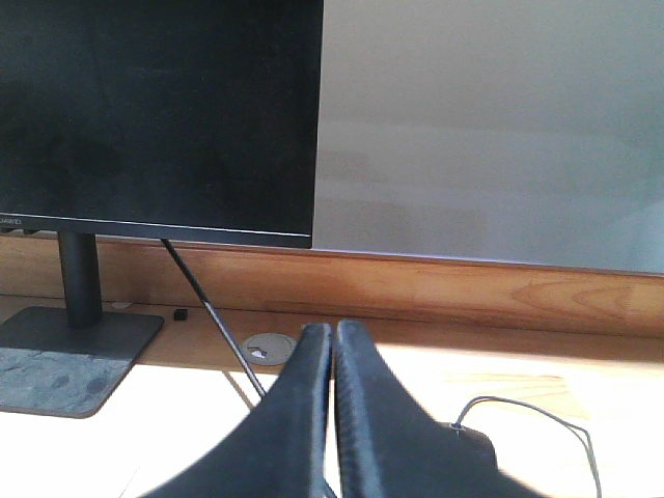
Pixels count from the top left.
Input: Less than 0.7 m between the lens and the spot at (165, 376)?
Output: Yes
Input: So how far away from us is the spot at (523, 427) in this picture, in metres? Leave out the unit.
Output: 0.483
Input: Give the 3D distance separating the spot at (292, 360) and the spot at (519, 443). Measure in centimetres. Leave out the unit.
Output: 43.9
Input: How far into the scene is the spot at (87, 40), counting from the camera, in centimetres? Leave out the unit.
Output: 41.3
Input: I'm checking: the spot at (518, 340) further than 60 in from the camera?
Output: No
